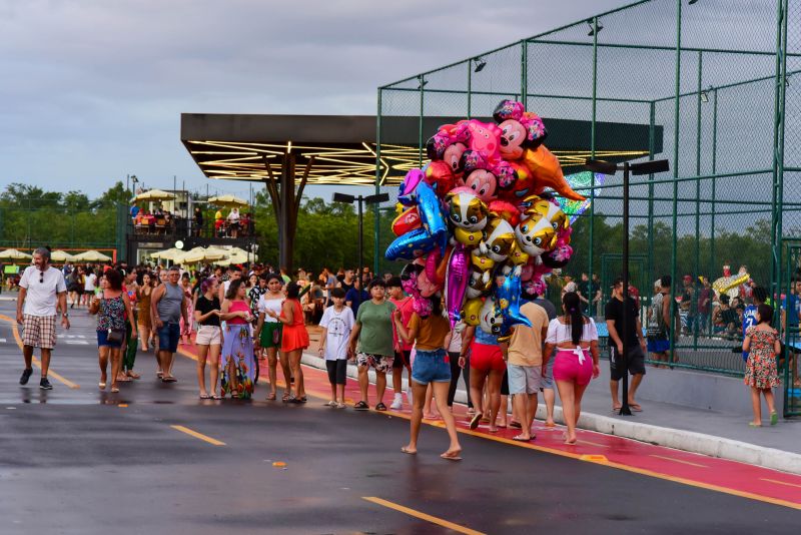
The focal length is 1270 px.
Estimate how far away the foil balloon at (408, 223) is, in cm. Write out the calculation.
Edge pixels: (391, 228), (419, 216)
True span ≈ 30.8 cm
Span in pixels = √((419 - 391)² + (228 - 216)²) = 30 px
Distance = focal length × true span / span in pixels = 1270 × 30.8 / 30 = 1303.9 cm
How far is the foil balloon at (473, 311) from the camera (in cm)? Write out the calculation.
Edge pixels: (472, 298), (472, 326)
True span ≈ 28.5 cm
Span in pixels = 326 - 298 = 28 px
Distance = focal length × true span / span in pixels = 1270 × 28.5 / 28 = 1292.7 cm
